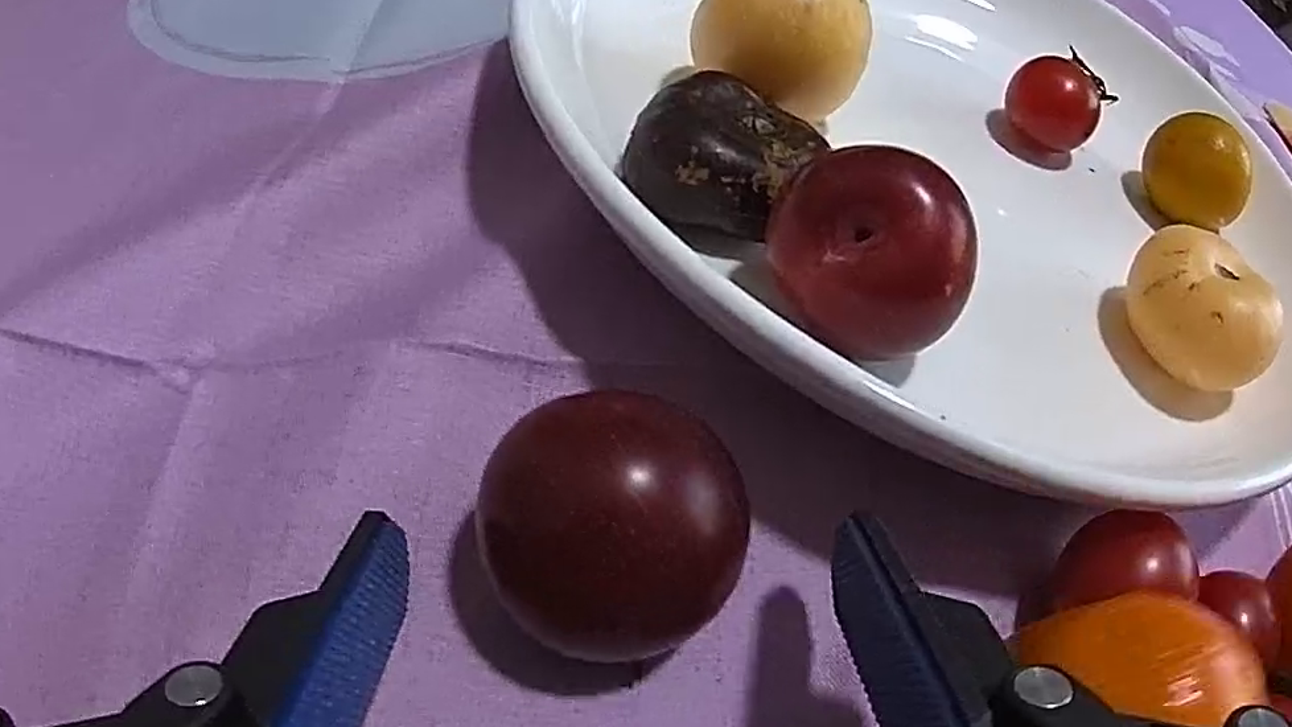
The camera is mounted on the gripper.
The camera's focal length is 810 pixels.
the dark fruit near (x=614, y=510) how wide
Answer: About 38 millimeters across.
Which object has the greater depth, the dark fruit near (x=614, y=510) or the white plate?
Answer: The farther one is the white plate.
